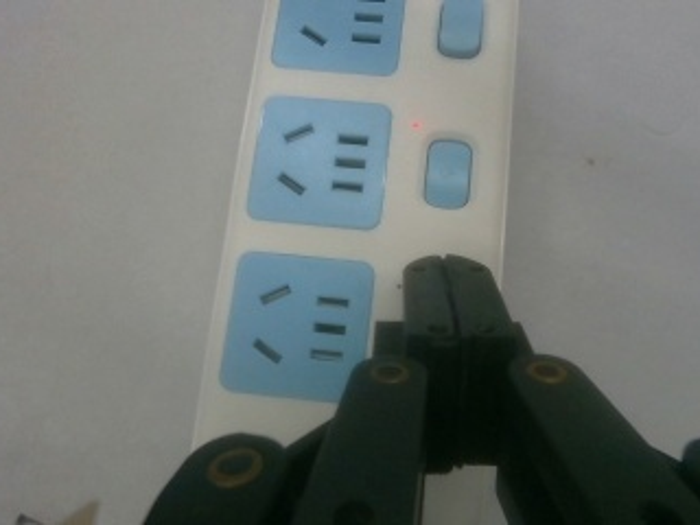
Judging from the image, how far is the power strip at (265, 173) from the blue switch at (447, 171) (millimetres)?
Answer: Roughly 46 millimetres.
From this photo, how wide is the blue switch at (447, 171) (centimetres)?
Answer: Somewhere near 1.1 centimetres.
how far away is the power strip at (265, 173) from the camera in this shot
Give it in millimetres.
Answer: 122 millimetres, roughly.
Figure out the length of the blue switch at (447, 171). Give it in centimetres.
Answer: Roughly 1.8 centimetres.
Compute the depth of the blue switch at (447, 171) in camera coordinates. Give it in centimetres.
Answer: Roughly 12.1 centimetres.
